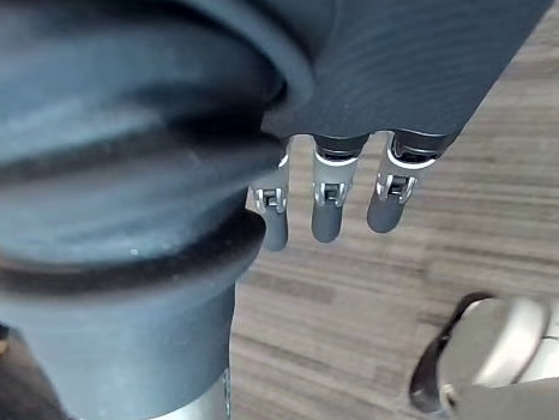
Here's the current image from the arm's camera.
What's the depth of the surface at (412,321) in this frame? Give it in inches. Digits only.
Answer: 20.5
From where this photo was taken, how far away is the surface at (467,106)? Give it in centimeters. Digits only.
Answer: 8.9
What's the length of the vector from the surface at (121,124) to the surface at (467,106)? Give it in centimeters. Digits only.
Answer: 7.8
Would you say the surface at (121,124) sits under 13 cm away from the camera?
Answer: yes
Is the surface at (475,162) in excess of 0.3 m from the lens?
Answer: yes
